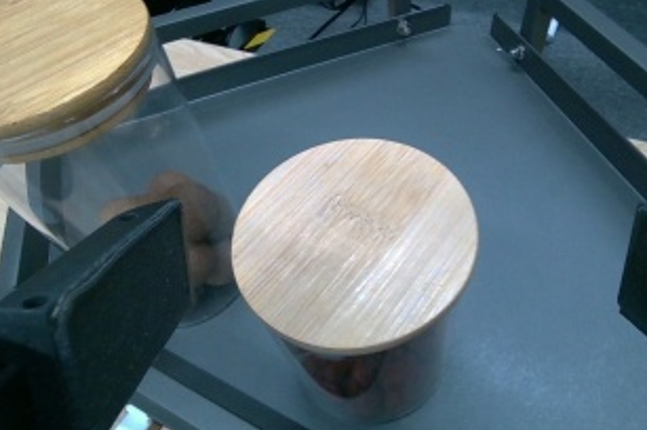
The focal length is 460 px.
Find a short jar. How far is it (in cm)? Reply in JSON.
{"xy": [355, 247], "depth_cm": 12.1}
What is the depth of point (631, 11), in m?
1.508
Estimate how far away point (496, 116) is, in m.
0.267
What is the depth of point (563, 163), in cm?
24.2
